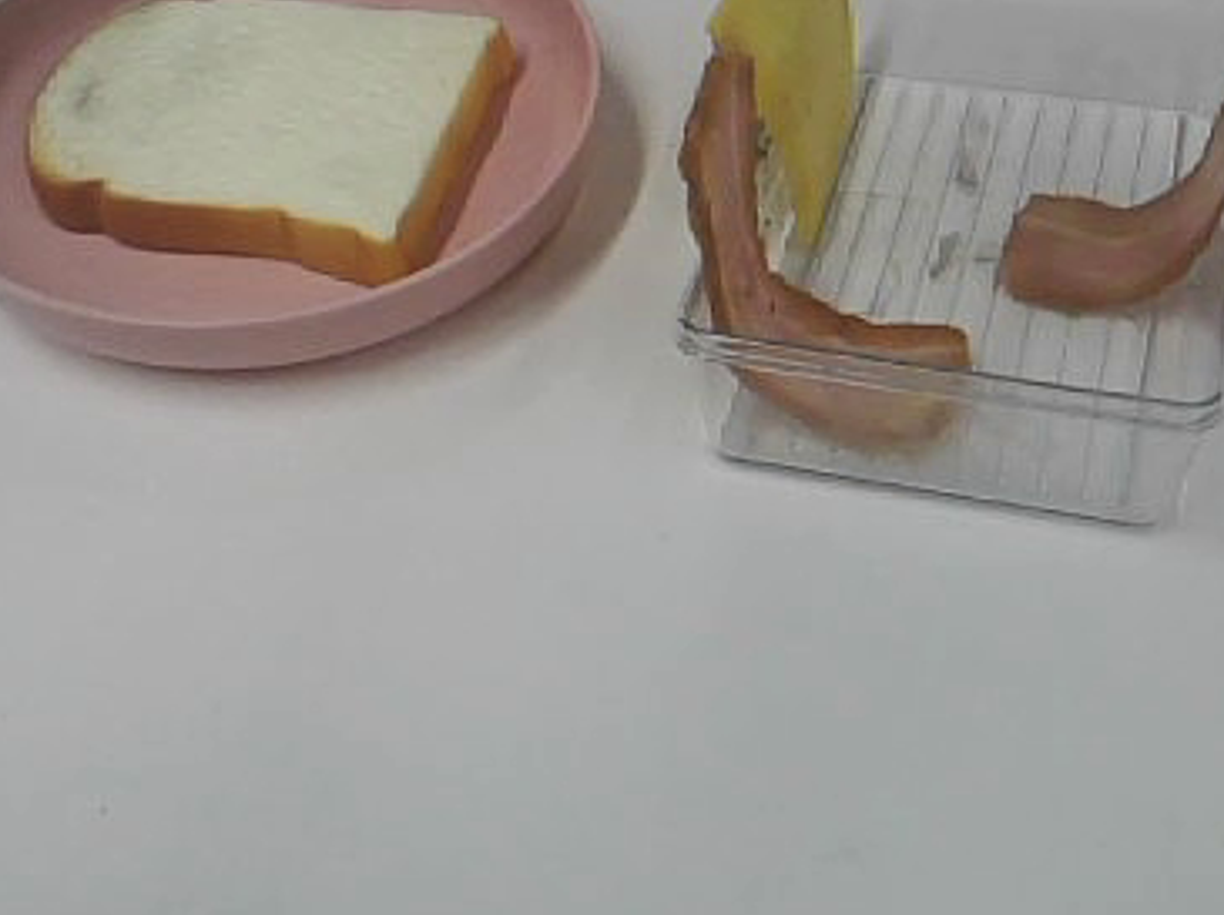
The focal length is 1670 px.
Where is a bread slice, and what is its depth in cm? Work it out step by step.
Pixel: (310, 132)
Endpoints: (33, 116), (477, 153)
Apparent size = sqrt((477 - 33)^2 + (153 - 116)^2) = 446 px
Physical size: about 12.9 cm
Depth = focal length * physical size / apparent size = 1670 * 12.9 / 446 = 48.3 cm
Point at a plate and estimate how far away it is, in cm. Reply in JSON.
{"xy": [189, 310], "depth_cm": 47.2}
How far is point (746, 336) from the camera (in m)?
0.41
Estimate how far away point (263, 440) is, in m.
0.45
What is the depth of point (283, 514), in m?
0.43
